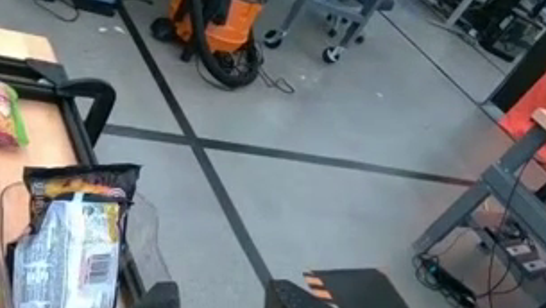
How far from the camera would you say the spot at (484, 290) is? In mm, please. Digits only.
2807

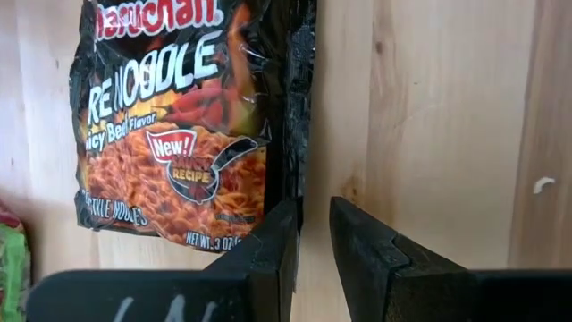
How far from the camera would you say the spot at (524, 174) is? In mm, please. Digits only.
88

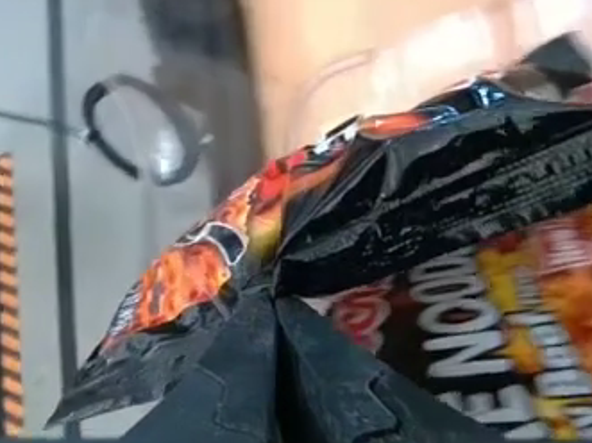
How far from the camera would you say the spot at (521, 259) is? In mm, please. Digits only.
147

